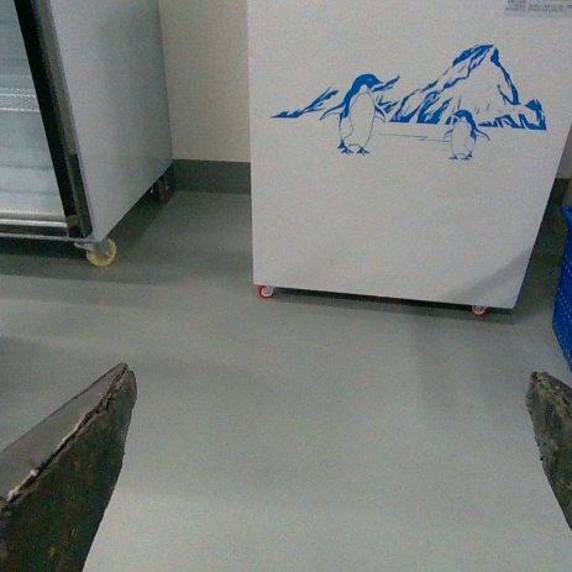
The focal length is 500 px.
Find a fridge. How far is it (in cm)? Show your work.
Position in the image: (414, 103)
Endpoints: (251, 145), (563, 145)
Size in the image = 563 - 251 = 312 px
Actual size ~ 51.5 cm
Depth = focal length * actual size / size in the image = 500 * 51.5 / 312 = 82.5 cm
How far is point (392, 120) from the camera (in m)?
0.807
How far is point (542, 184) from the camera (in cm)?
82.5
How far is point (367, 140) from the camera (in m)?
0.831
